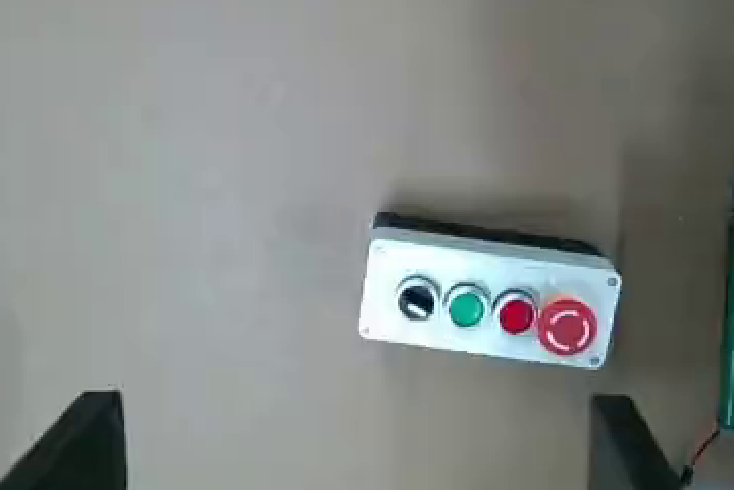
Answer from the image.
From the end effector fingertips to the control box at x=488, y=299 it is thirty-eight centimetres.
